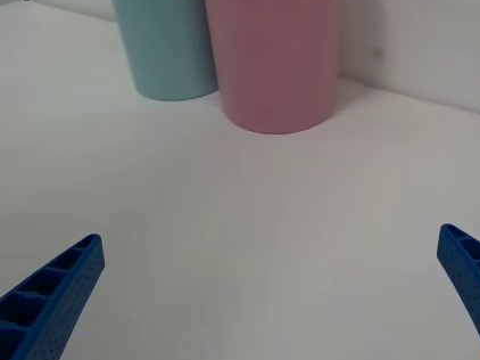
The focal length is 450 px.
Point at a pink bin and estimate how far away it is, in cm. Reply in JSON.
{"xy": [272, 2], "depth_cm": 45.2}
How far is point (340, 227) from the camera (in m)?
0.407
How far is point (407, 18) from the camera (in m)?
0.547
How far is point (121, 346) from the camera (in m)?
0.323
